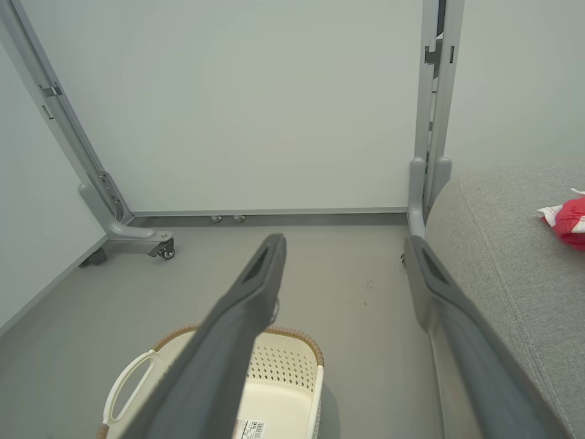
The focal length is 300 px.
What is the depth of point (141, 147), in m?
0.87
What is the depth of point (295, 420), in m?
0.51
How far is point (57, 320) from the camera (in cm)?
75.7
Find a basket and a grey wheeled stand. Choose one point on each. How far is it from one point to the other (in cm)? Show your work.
Basket: at (281, 394), depth: about 54.5 cm
Grey wheeled stand: at (121, 232), depth: about 88.7 cm
Gap in the image plane: about 61.0 cm
Depth gap = 88.7 - 54.5 = 34.2 cm
Total distance = sqrt(gap in the image plane^2 + depth gap^2) = sqrt(61.0^2 + 34.2^2) = 69.9 cm
